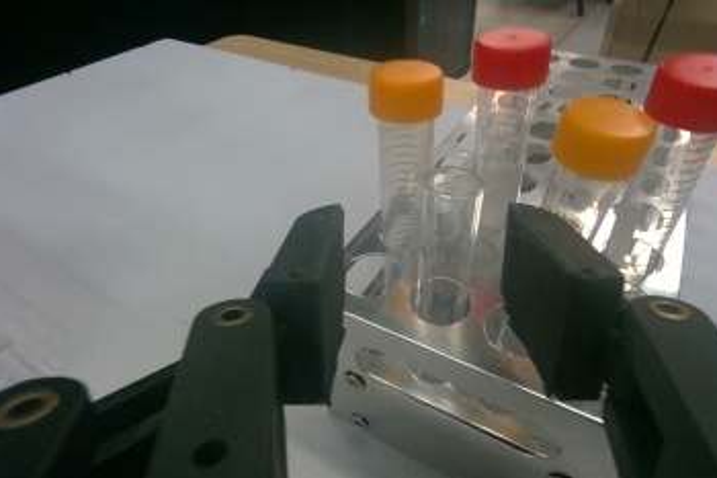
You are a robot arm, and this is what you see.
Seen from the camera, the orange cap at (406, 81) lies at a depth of 11.7cm.
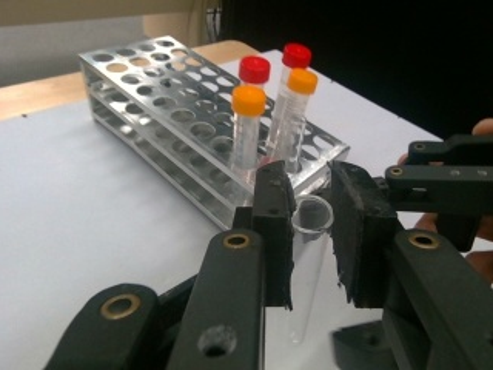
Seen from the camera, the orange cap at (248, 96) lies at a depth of 19.9cm.
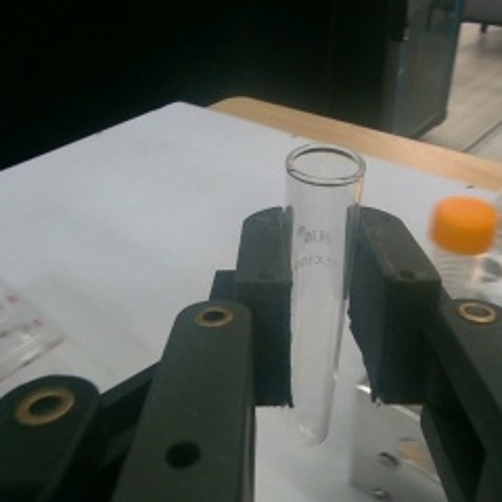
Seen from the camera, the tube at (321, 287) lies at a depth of 9.2cm.
